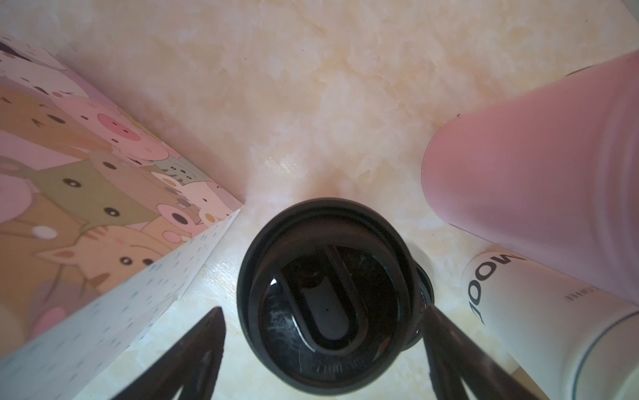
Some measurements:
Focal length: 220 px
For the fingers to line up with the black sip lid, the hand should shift 0.2 inches right.
